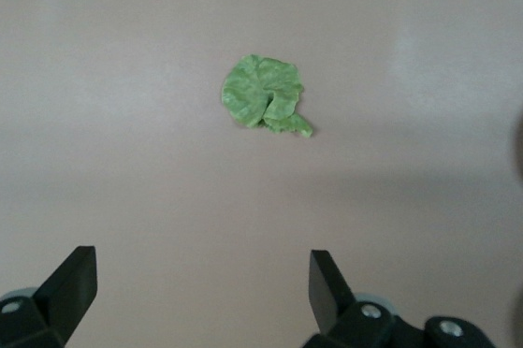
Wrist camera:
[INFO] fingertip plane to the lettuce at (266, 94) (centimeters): 35.8
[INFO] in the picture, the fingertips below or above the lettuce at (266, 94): below
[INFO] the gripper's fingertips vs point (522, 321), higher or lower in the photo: higher
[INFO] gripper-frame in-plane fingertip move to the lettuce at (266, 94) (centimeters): right 6.6 / up 8.3
